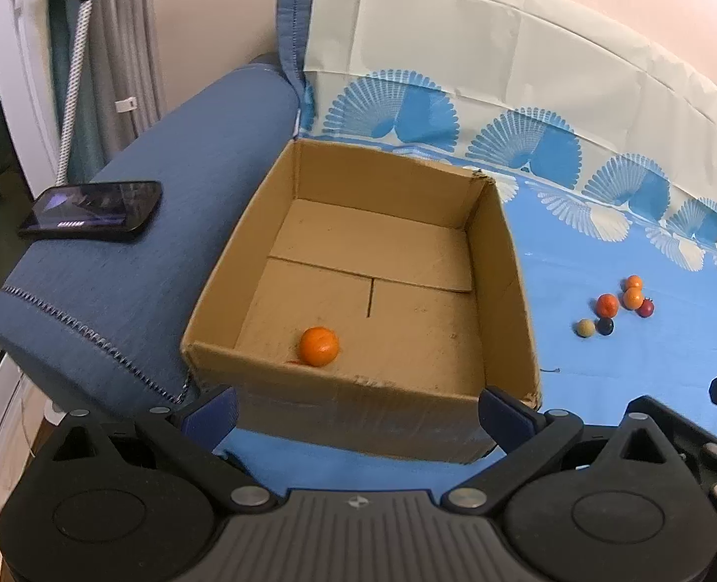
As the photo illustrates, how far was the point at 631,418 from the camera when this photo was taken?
80 millimetres

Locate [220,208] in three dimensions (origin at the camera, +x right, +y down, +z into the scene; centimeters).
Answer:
(-15.3, -9.1, 38.2)

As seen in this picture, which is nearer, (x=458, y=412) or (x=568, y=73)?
(x=458, y=412)

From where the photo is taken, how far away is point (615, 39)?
0.49 metres

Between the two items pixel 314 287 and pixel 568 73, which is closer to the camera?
pixel 314 287

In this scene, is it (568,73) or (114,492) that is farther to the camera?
(568,73)

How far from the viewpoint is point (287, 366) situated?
0.25 m

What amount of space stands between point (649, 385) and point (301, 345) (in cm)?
49.6

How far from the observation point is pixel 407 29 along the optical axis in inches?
22.05

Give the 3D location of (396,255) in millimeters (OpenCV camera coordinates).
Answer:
(50, -47, 486)

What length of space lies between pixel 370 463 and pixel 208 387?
0.553 feet

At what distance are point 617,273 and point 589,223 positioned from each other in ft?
0.45

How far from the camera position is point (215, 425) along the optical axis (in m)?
0.11

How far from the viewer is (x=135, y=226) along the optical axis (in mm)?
269

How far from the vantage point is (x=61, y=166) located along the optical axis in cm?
52.3

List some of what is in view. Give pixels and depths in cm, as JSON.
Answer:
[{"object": "blue fabric sofa", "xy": [137, 275], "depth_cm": 27.2}, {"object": "black smartphone", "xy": [91, 210], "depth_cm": 27.3}, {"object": "open brown cardboard box", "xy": [371, 285], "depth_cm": 45.0}, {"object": "bright blue sheet", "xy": [619, 365], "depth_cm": 43.0}]

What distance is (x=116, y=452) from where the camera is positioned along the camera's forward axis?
65 millimetres

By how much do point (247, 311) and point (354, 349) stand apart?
124mm
